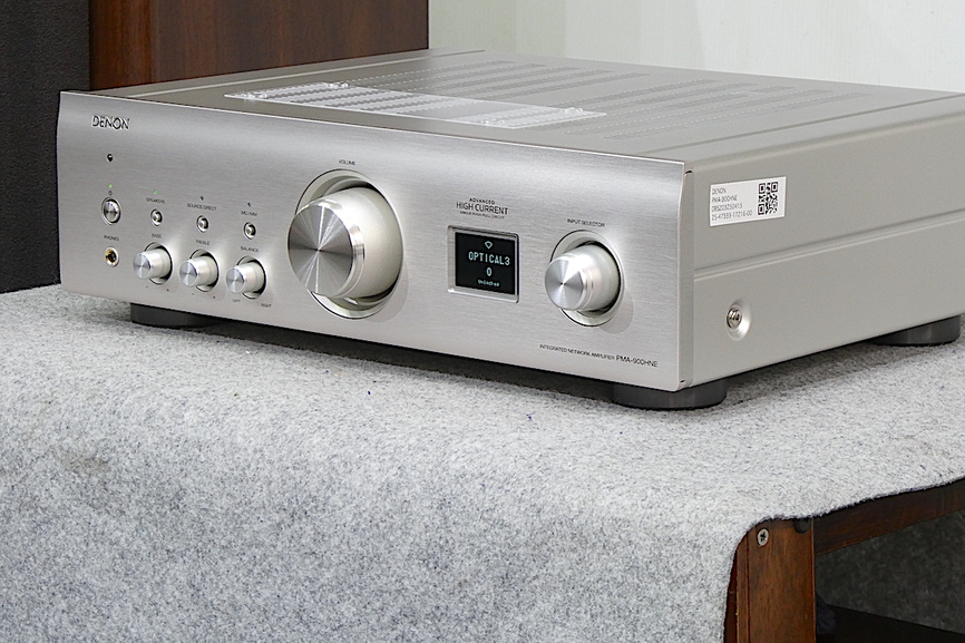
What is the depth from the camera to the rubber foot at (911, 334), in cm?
177.6
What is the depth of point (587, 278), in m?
1.564
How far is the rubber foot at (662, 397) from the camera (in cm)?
161.8
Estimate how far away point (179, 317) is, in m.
1.828
